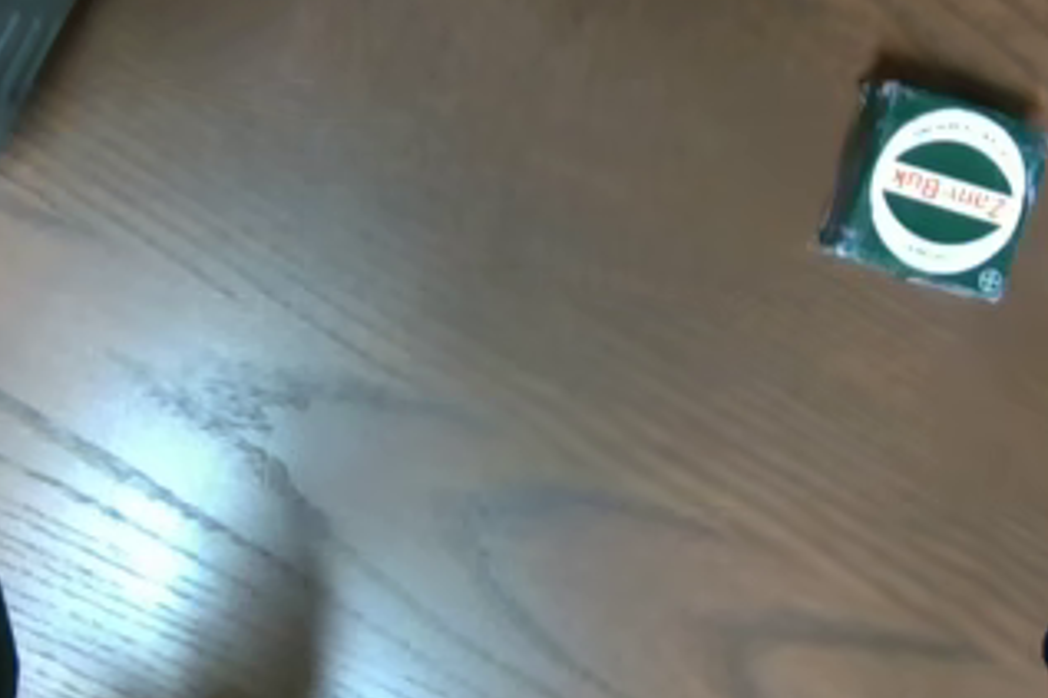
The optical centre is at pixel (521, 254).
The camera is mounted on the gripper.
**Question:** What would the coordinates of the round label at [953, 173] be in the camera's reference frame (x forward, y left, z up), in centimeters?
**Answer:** (36.3, -14.5, 2.7)

